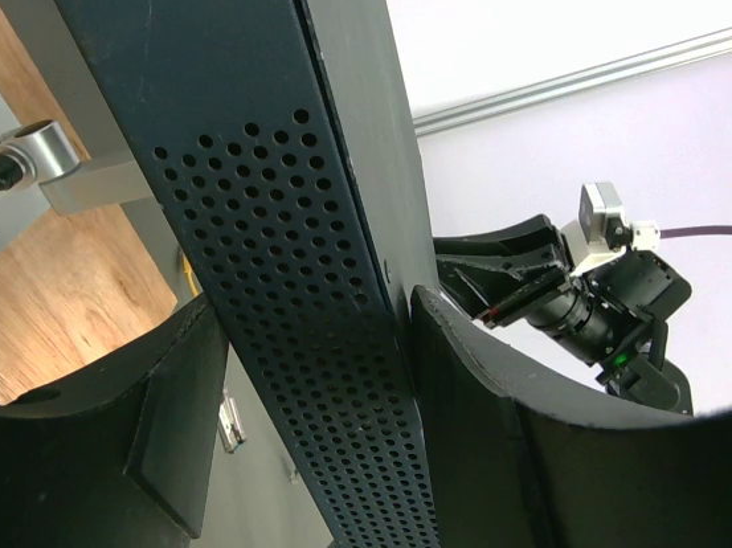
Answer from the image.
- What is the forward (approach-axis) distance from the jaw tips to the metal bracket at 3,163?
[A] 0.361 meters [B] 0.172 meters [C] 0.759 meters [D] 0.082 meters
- [B] 0.172 meters
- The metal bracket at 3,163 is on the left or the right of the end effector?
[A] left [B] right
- [A] left
